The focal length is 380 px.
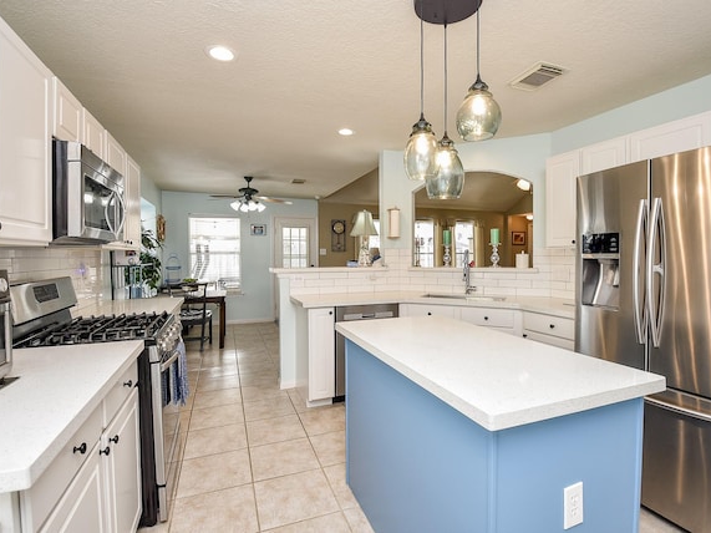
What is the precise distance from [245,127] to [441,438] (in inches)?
124

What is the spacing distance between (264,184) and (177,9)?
15.0 ft

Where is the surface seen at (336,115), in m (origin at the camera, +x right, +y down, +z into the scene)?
(-0.15, -1.24, 3.14)

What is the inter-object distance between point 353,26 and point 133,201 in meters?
2.26

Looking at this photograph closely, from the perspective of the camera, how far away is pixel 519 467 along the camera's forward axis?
3.38 feet

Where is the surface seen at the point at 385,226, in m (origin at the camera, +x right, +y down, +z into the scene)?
(0.33, -0.44, 4.19)

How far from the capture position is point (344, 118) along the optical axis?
3.23m

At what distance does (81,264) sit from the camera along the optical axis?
2.83 m

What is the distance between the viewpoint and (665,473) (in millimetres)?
1798

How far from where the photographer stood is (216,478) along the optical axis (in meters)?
2.23

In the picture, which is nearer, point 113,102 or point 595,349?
point 595,349

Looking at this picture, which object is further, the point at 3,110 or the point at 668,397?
the point at 668,397

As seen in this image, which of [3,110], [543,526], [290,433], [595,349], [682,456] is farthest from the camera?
[290,433]

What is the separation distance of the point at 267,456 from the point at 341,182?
4.34 m

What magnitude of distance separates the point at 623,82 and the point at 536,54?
0.84m

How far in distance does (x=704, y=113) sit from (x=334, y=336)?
9.15ft

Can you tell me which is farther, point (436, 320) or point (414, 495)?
point (436, 320)

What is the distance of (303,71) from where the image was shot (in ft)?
7.88

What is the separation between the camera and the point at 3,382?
1236mm

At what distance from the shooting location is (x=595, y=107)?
295 centimetres

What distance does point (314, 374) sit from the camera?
3.17 m

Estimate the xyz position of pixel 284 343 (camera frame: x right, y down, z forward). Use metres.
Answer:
(-0.67, 0.73, 3.64)

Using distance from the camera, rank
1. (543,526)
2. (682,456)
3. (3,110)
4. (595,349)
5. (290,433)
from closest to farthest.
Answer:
(543,526)
(3,110)
(682,456)
(595,349)
(290,433)
